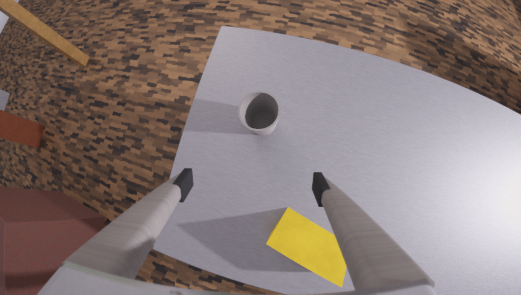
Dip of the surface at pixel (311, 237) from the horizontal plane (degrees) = 55
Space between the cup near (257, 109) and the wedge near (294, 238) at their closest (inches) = 5
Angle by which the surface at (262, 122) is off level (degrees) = 0
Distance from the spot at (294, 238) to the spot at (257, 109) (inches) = 9
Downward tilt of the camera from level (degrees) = 78
